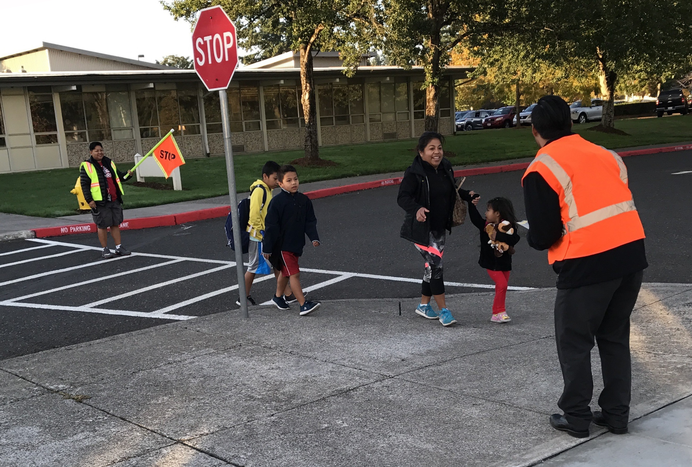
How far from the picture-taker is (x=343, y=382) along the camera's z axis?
4.76 meters

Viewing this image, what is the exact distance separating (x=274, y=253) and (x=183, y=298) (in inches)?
62.7

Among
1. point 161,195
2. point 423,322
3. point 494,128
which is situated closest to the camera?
point 423,322

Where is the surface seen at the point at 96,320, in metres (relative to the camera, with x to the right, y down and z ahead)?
(-2.54, 0.89, 6.97)

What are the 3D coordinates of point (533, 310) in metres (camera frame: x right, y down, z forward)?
(1.78, 0.73, 6.48)

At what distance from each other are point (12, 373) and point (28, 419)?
111 centimetres

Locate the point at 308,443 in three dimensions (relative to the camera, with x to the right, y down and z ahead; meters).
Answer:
(-0.21, 1.17, 3.81)

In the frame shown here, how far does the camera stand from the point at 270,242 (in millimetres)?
6586

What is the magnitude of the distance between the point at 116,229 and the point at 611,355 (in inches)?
334

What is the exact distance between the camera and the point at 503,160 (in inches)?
880

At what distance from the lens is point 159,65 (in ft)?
130

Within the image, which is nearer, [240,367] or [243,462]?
[243,462]

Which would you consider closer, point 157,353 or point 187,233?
point 157,353

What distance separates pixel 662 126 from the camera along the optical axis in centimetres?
3553

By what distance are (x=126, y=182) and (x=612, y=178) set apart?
59.3ft

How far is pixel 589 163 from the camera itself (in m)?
3.54

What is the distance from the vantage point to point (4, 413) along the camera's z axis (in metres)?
4.48

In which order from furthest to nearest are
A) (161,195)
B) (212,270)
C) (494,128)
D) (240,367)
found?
(494,128), (161,195), (212,270), (240,367)

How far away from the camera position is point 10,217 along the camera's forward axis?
14.9 metres

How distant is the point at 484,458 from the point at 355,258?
593 centimetres

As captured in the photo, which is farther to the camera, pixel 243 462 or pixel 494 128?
pixel 494 128

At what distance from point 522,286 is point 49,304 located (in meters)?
5.27

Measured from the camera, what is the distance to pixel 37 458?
12.4ft
